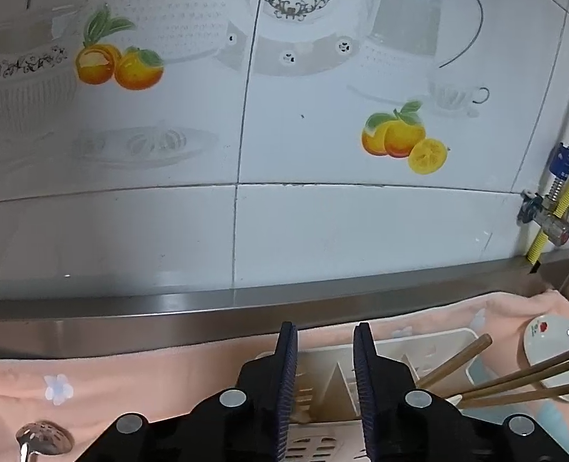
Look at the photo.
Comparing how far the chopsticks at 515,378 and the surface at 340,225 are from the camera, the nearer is the chopsticks at 515,378.
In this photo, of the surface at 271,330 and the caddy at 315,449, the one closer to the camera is the caddy at 315,449.
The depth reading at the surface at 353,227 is 33 centimetres.
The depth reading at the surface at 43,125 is 20 centimetres.
